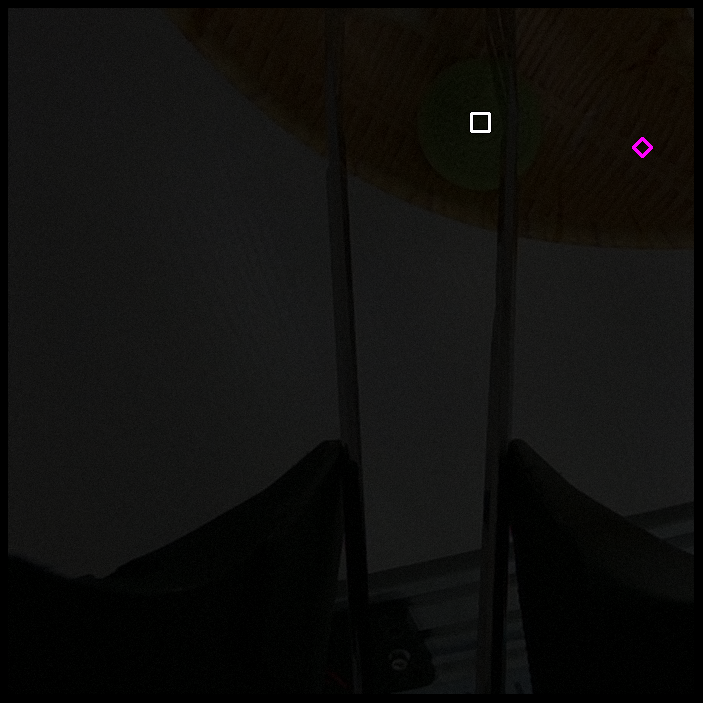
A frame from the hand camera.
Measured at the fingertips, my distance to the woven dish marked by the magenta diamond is 5.7 inches.
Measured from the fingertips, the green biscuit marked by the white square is 4.9 inches away.
